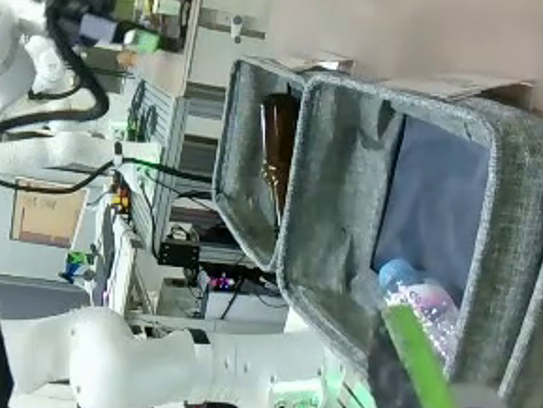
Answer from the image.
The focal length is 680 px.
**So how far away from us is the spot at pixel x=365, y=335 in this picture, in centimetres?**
Along the camera's viewing axis, the spot at pixel x=365, y=335 is 59.8 cm out.

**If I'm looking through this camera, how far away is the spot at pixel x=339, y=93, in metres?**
From where the picture was taken, the spot at pixel x=339, y=93 is about 0.648 m away.

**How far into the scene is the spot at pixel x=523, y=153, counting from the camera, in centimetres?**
The spot at pixel x=523, y=153 has a depth from the camera of 39.6 cm.

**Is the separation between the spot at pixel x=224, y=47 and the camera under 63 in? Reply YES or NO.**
NO

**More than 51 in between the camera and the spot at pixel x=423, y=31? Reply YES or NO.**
NO

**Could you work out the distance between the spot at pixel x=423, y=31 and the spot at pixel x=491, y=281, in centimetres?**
The spot at pixel x=491, y=281 lies at a distance from the spot at pixel x=423, y=31 of about 31.8 cm.

